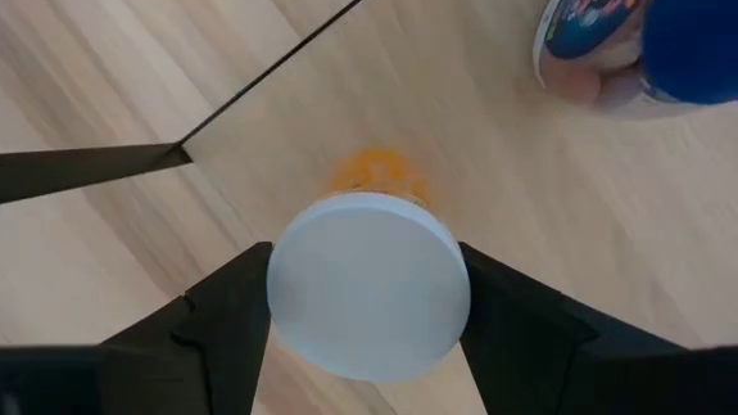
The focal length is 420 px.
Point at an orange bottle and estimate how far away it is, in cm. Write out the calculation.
Position in the image: (369, 275)
Edges: (301, 212), (452, 346)
Apparent span = sqrt((452 - 301)^2 + (346 - 212)^2) = 202 px
Actual span: about 4.4 cm
Distance = focal length * actual span / apparent span = 420 * 4.4 / 202 = 9.1 cm
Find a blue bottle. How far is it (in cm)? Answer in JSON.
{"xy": [635, 17], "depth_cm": 10.0}
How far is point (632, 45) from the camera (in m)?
0.103
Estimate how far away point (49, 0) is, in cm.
21.3
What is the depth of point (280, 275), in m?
0.091
